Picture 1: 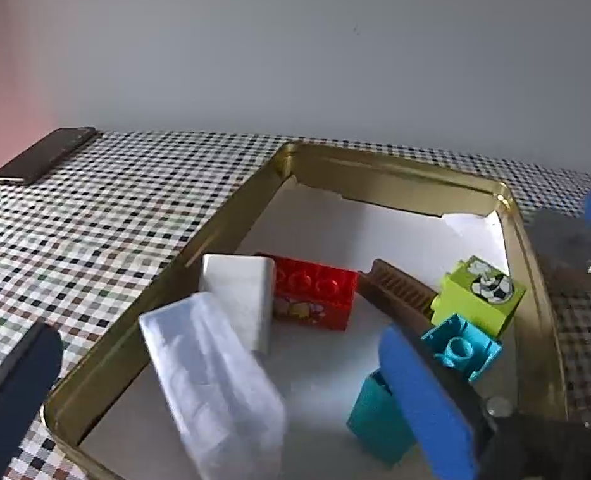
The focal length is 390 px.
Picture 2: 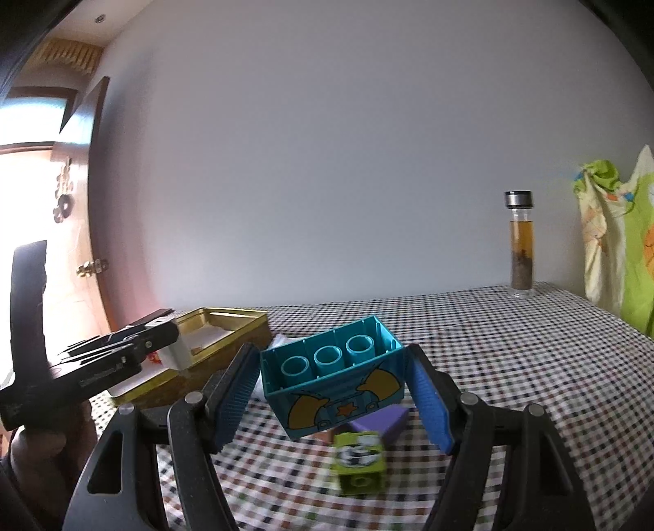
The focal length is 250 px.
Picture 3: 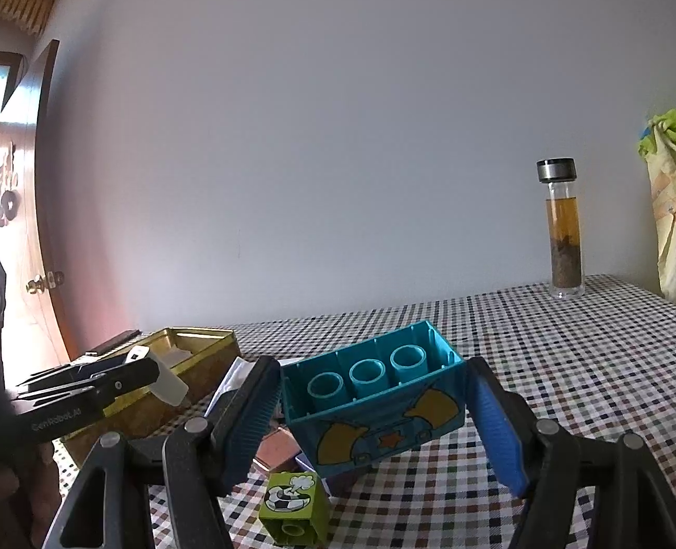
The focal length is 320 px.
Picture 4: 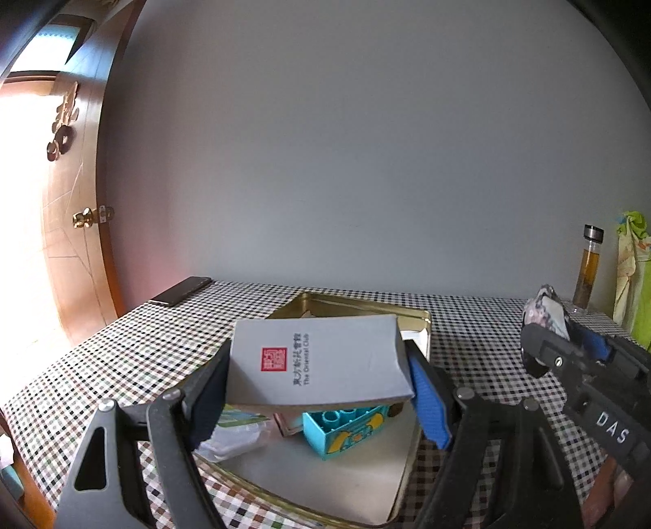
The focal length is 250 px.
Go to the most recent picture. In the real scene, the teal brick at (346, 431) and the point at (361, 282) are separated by 40 centimetres, point to point.
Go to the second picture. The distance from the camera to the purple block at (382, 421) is 17 centimetres.
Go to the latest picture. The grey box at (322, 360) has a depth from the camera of 10 centimetres.
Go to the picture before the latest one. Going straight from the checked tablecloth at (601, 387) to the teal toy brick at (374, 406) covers 23 centimetres.
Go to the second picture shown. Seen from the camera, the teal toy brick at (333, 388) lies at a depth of 10 centimetres.
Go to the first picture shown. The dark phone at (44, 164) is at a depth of 36 centimetres.
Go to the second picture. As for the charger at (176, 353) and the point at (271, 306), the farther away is the point at (271, 306).
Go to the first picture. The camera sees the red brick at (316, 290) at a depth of 21 centimetres.
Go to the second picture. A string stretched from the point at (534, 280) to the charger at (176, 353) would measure 70 centimetres.
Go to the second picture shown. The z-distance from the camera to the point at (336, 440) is 15 centimetres.
